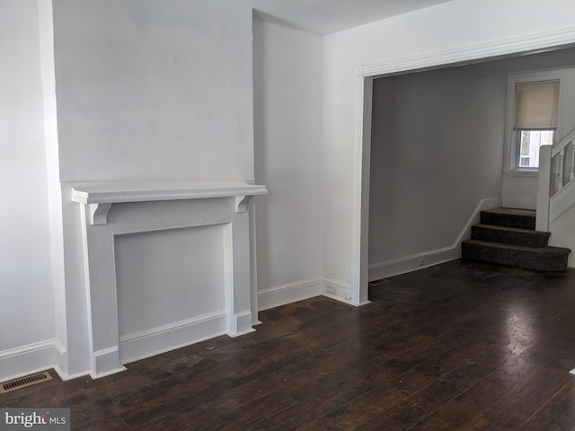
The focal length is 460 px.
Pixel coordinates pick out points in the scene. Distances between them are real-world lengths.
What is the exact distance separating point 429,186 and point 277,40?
274 centimetres

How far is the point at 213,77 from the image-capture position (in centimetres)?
337

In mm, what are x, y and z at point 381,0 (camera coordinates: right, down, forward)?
(678, -1554, 3318)

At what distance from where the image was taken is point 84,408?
99.2 inches

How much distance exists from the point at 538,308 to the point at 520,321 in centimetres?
48

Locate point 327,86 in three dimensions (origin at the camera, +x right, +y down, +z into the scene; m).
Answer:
(0.38, -1.21, 4.31)

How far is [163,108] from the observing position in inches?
124

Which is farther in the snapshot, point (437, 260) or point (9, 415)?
point (437, 260)

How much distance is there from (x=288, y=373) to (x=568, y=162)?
508 centimetres

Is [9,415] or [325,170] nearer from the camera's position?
[9,415]

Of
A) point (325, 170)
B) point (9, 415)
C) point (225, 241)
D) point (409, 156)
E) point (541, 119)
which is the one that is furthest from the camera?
point (541, 119)

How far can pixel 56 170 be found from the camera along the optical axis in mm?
2779

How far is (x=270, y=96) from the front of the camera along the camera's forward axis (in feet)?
13.0

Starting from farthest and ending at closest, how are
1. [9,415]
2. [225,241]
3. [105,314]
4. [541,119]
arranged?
[541,119]
[225,241]
[105,314]
[9,415]

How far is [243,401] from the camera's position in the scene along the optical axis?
260cm

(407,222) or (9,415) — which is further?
(407,222)

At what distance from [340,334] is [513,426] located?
1.43m

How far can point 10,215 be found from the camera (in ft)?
9.14

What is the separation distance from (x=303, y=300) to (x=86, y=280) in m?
2.11

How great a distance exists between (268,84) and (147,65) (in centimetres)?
116

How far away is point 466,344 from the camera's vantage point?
3404mm

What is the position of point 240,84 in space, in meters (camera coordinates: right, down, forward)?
(-0.36, -1.00, 3.51)

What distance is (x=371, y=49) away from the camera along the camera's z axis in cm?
392
